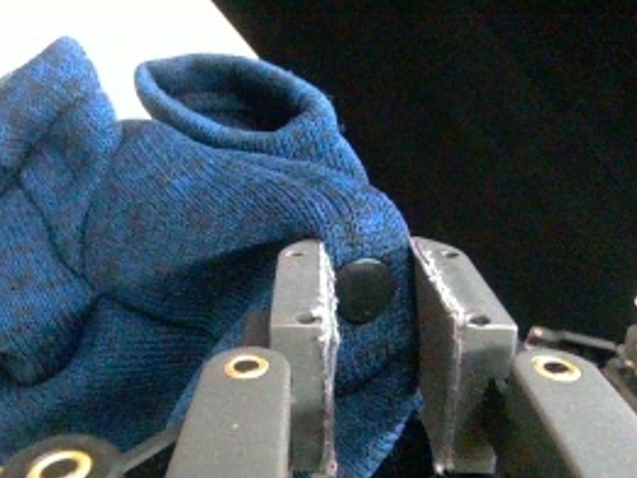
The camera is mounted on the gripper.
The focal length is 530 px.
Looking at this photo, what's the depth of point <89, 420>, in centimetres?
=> 13.7 centimetres
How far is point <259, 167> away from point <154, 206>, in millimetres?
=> 29 millimetres
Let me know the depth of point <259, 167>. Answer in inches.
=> 5.0 inches
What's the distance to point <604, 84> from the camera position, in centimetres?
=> 110.0 centimetres
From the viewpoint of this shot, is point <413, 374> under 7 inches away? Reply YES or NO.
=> YES
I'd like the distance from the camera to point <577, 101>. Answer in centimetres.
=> 113.5 centimetres
